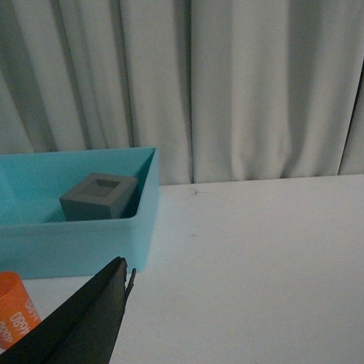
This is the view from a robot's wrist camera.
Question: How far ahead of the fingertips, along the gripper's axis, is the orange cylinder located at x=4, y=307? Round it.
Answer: Approximately 6 inches

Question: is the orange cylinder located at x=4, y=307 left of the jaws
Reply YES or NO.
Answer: YES

